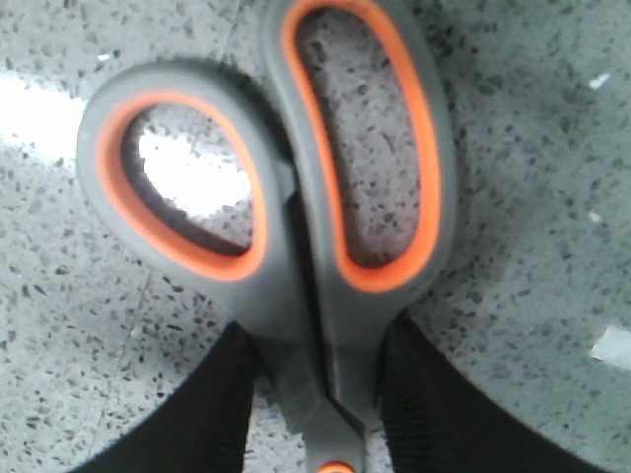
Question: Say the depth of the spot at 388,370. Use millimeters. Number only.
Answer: 89

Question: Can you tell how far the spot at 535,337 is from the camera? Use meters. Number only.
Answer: 0.118

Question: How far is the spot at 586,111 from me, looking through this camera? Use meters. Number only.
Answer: 0.100

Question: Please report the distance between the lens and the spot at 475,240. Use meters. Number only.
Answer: 0.107

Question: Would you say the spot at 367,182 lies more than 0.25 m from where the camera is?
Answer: no

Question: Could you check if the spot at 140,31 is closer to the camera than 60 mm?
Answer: no

